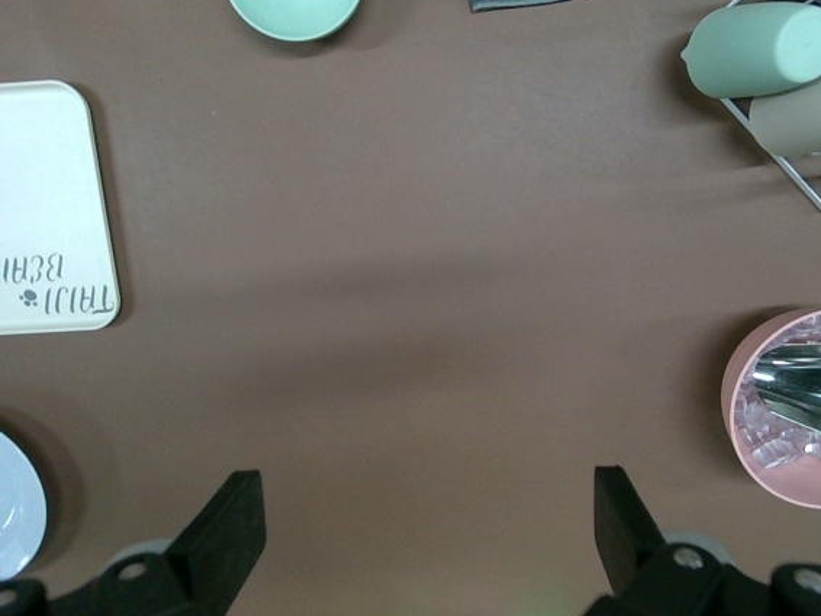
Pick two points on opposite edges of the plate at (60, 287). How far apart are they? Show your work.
True size: about 27.1 cm
Edges: (60, 81), (60, 331)
Size in pixels = 331 - 81 = 250 px
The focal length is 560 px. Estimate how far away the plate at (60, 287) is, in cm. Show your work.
Distance = focal length * true size / size in pixels = 560 * 27.1 / 250 = 60.7 cm
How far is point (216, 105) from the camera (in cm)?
58.1
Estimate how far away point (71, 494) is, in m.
0.661
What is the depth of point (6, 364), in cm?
63.7
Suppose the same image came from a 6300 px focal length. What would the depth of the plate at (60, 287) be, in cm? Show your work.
Distance = focal length * true size / size in pixels = 6300 * 27.1 / 250 = 682.9 cm
